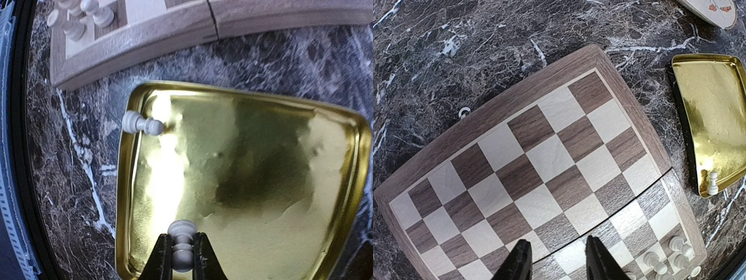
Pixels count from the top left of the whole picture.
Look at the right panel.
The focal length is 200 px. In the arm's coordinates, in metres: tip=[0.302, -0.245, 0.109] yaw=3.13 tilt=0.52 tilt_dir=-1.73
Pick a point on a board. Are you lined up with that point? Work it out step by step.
Board: pixel (548, 169)
Going straight down, the gripper lands at: (551, 212)
Gap right in the image ≈ -0.001 m
Gap up in the image ≈ 0.037 m
Image right, in the arm's axes = (cos(yaw), sin(yaw)) = (cos(3.13), sin(3.13)) = (-1.000, 0.012)
Image up, in the arm's axes = (-sin(yaw), cos(yaw)) = (-0.012, -1.000)
Move = gap right · image right + gap up · image up = -0.001 · (-1.000, 0.012) + 0.037 · (-0.012, -1.000) = (0.001, -0.037) m
New position = tip + move = (0.302, -0.245) + (0.001, -0.037) = (0.303, -0.282) m
Length of the move = √(0.001² + (-0.037)²) = 0.037 m
Lined up (within 0.02 m)? 0.037 ≥ 0.02, so no
